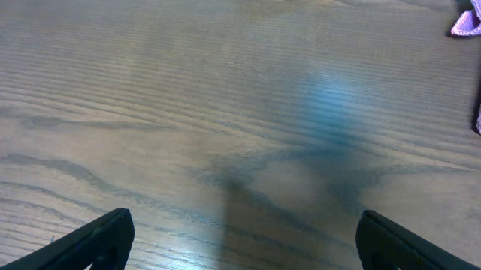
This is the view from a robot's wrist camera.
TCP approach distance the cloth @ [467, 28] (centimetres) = 19.8
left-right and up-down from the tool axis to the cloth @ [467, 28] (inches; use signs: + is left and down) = [-9.0, -2.4]
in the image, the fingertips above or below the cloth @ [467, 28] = below
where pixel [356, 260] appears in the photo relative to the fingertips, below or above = below
